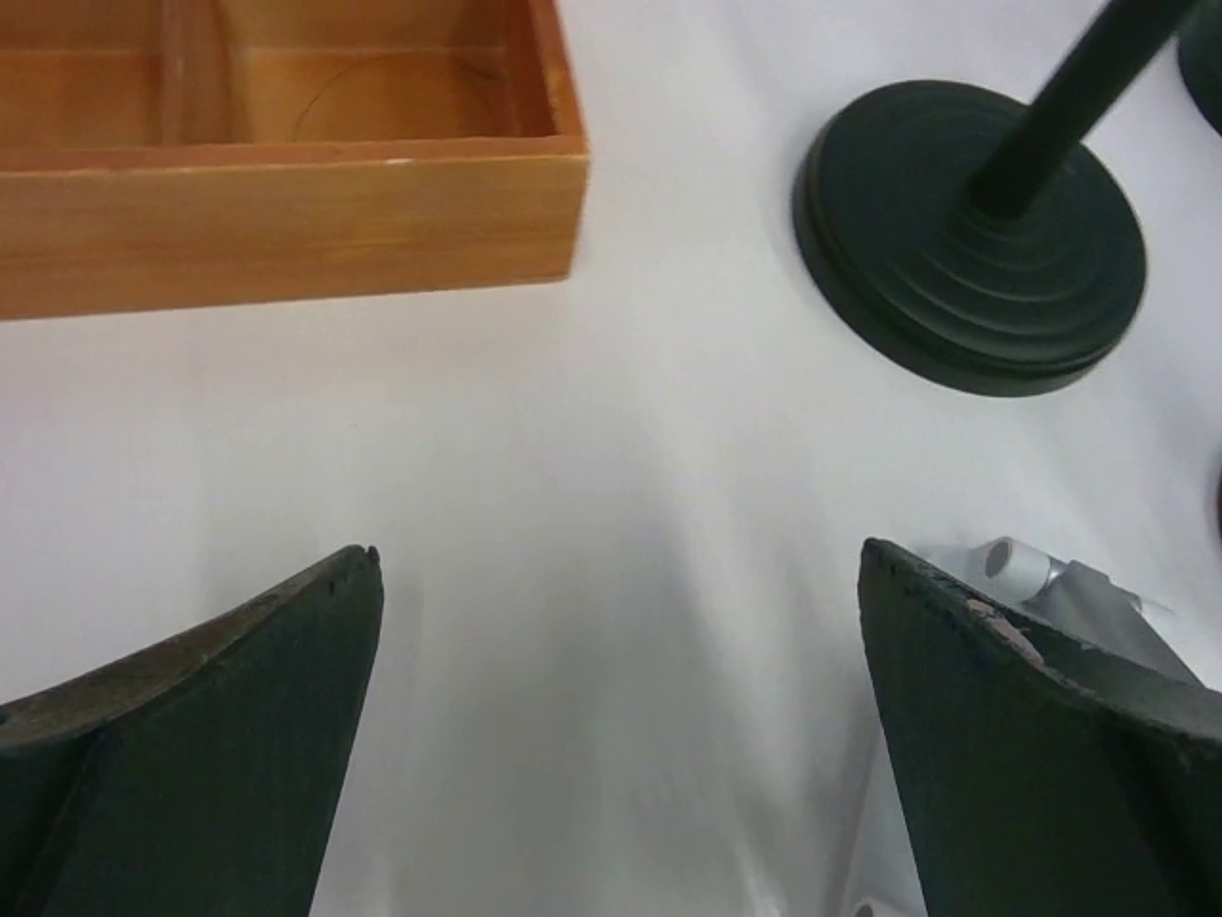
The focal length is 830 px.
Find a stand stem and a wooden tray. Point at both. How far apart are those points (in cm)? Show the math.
Stand stem: at (1125, 39), depth ≈ 18.9 cm
Wooden tray: at (84, 153), depth ≈ 16.5 cm
Offset in the image plane ≈ 22.8 cm
Depth offset = 18.9 − 16.5 = 2.4 cm
Straight-line distance = √(offset in the image plane² + depth offset²) = √(22.8² + 2.4²) = 22.9 cm
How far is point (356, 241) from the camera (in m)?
0.197
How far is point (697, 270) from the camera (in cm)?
23.8
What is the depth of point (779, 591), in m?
0.202
